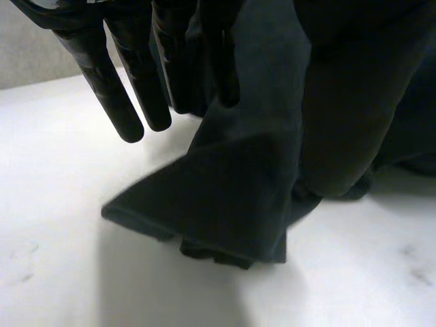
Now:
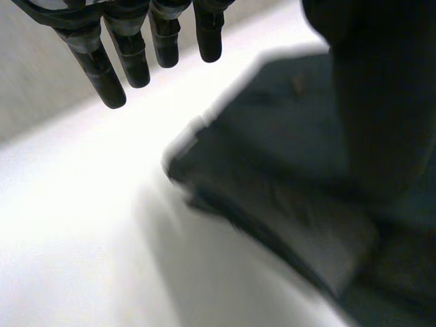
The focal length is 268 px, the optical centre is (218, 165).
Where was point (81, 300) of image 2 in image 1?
[98, 202]
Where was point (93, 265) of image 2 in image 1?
[115, 180]
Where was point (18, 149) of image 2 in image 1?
[70, 82]
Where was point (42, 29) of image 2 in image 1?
out of view
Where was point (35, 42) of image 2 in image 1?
out of view
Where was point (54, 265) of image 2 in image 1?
[81, 171]
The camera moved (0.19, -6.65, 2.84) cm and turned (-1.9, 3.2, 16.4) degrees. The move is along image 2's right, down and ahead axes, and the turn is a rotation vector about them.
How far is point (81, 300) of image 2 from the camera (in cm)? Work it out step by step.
Same point in image 1: (98, 202)
Lens distortion: small
Corrected for the turn = (98, 202) rotated by (1.9, -3.2, -16.4) degrees = (95, 229)
Shift in y = 229 - 300 = -71 px
Pixels from centre = 229 - 165 = 64 px
Depth = (focal length · move down - pixels from centre · move ahead) / shift = (268 · (-6.65) - 64 · 2.84) / (-71) = (-1782.2 - 181.76) / (-71) = -1963.96 / (-71) = 27.7 cm
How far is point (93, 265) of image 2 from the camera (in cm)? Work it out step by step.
Same point in image 1: (115, 180)
Lens distortion: small
Corrected for the turn = (115, 180) rotated by (1.9, -3.2, -16.4) degrees = (105, 203)
Shift in y = 203 - 265 = -62 px
Pixels from centre = 203 - 165 = 38 px
Depth = (focal length · move down - pixels from centre · move ahead) / shift = (268 · (-6.65) - 38 · 2.84) / (-62) = (-1782.2 - 107.92) / (-62) = -1890.12 / (-62) = 30.5 cm
